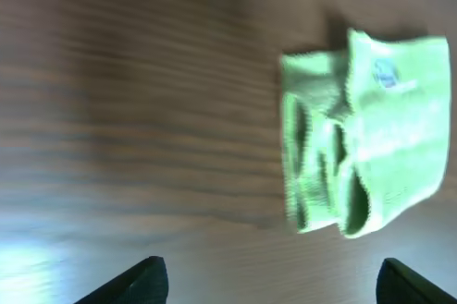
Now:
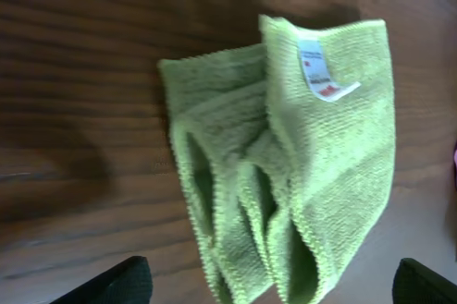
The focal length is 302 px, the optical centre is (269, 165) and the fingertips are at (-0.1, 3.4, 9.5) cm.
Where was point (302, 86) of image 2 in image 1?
[371, 78]
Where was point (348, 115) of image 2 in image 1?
[406, 106]
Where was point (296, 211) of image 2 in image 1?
[359, 162]
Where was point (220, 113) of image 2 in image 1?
[315, 89]
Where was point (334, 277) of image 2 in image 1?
[380, 221]
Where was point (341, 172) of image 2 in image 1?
[397, 148]
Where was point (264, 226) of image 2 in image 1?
[335, 169]
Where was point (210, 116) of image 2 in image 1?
[307, 91]
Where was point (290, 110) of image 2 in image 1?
[361, 92]
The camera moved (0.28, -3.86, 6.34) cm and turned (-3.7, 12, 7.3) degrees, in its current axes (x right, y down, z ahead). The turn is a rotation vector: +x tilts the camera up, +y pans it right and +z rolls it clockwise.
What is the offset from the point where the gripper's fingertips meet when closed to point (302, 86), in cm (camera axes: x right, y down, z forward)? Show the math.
In image 1: (371, 78)
Lens distortion: small
Without the rotation = (371, 78) rotated by (3.7, -12, -7.3) degrees = (293, 53)
Disparity in y = 53 - 86 = -33 px
Pixels from centre = 53 - 165 = -112 px
Depth = (focal length * move down - pixels from centre * move ahead) / disparity = (302 * (-3.86) - (-112) * 6.34) / (-33) = (-1165.72 - (-710.08)) / (-33) = -455.64 / (-33) = 13.8 cm
Right of the camera = (x - centre x) * depth / focal length = (302 - 269) * 13.8 / 302 = 1.5 cm
Down from the camera = (y - centre y) * depth / focal length = (86 - 165) * 13.8 / 302 = -3.6 cm
From the fingertips = (right, down, depth) - fingertips = (1.5, -3.6, 13.8) - (-0.1, 3.4, 9.5) = (1.6, -7.0, 4.3) cm
Between the fingers? no
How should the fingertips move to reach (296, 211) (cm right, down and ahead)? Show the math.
In image 1: (359, 162)
Lens distortion: small
Without the rotation = (359, 162) rotated by (3.7, -12, -7.3) degrees = (291, 136)
Disparity in y = 136 - 211 = -75 px
Pixels from centre = 136 - 165 = -29 px
Depth = (focal length * move down - pixels from centre * move ahead) / disparity = (302 * (-3.86) - (-29) * 6.34) / (-75) = (-1165.72 - (-183.86)) / (-75) = -981.86 / (-75) = 13.1 cm
Right of the camera = (x - centre x) * depth / focal length = (296 - 269) * 13.1 / 302 = 1.2 cm
Down from the camera = (y - centre y) * depth / focal length = (211 - 165) * 13.1 / 302 = 2.0 cm
From the fingertips = (right, down, depth) - fingertips = (1.2, 2.0, 13.1) - (-0.1, 3.4, 9.5) = (1.3, -1.4, 3.6) cm
Between the fingers? no
